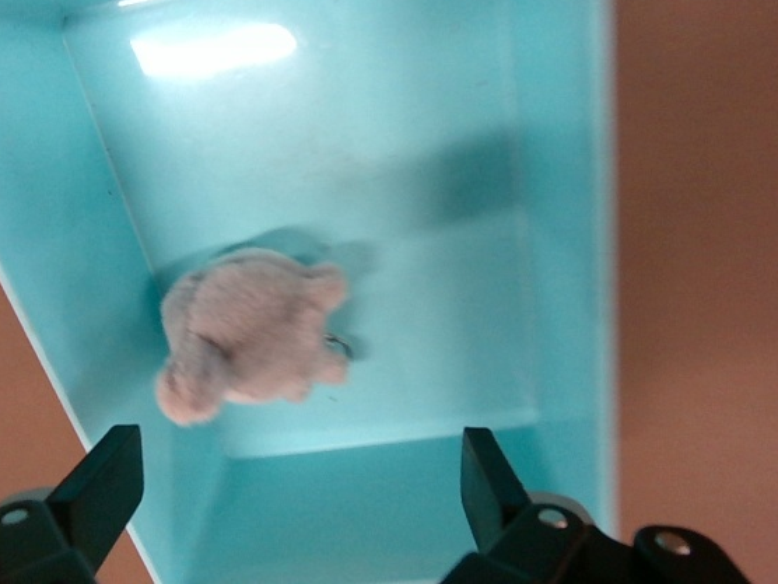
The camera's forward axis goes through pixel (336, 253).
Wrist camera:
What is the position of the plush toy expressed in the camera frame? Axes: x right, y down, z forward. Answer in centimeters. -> [-4.5, 3.2, 27.2]
